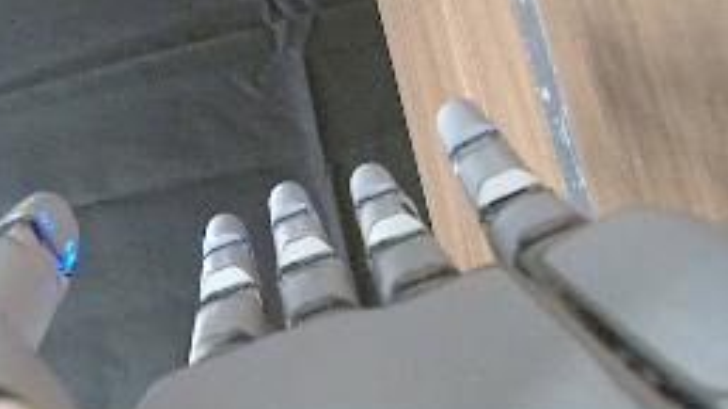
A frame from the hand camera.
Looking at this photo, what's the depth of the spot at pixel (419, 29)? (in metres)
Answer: 0.437 m
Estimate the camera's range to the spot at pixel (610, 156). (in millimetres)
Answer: 241 mm
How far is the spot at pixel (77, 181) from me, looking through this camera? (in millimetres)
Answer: 466 mm
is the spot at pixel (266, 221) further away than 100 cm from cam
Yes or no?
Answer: no
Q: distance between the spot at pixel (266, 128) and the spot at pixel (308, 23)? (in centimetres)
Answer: 8.9 cm
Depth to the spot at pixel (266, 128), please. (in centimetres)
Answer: 49.4 cm
